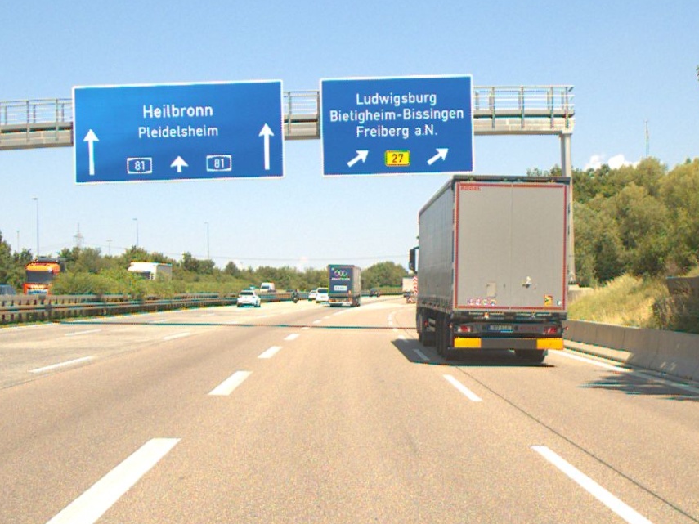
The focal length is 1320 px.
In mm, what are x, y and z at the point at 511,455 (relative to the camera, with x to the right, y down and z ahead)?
(1569, 1789, 12749)

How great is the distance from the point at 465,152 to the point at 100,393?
3819 centimetres

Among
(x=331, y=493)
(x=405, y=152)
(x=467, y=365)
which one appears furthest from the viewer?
(x=405, y=152)

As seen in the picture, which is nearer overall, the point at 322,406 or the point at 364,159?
the point at 322,406

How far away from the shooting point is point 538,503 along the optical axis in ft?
32.6

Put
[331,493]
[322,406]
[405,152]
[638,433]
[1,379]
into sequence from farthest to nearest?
[405,152] > [1,379] > [322,406] > [638,433] > [331,493]

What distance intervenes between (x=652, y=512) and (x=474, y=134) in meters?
47.2

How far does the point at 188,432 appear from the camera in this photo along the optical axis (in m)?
14.6

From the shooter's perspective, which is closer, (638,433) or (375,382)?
(638,433)

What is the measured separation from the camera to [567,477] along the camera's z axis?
11.2 m

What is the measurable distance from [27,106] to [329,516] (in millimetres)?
51595

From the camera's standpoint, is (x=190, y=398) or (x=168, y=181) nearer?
(x=190, y=398)

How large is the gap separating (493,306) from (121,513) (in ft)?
63.5

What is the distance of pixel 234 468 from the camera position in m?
11.6

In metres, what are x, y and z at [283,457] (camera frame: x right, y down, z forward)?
(-0.63, 1.77, 12.51)

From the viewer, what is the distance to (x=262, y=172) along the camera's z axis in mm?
56533

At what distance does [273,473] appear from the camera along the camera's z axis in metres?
11.3

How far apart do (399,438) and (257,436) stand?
1547mm

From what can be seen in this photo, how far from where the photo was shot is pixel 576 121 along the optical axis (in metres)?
56.6

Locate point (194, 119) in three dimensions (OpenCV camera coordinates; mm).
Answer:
(-6634, -5784, 56645)

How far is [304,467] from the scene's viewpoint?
11.8m

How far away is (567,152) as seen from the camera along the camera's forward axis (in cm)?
5663

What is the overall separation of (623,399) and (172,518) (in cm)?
1208
